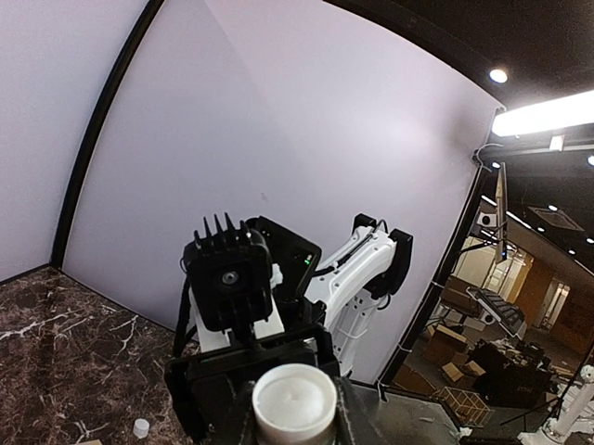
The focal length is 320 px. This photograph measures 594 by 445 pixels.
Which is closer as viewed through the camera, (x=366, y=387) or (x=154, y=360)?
(x=154, y=360)

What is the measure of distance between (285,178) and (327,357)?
60.6cm

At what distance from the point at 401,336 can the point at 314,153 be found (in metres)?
0.56

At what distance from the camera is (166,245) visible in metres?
0.78

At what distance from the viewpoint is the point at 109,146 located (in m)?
0.74

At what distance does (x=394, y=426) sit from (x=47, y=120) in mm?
1100

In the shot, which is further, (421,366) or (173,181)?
(421,366)

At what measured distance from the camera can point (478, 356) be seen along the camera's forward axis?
3.00 m

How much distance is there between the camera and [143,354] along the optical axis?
0.58 m

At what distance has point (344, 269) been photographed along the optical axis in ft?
1.25

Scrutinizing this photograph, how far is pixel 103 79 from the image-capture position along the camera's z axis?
0.68m

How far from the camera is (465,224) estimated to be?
77.0 cm

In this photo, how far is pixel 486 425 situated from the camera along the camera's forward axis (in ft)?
7.00

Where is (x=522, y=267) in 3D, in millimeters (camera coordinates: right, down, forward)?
(4239, 791, 4703)

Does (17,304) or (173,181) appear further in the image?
(173,181)

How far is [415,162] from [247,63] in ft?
1.61

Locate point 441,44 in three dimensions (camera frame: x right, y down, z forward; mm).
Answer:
(1246, -1469, 2125)

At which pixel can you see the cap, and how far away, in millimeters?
(140, 427), 379 millimeters
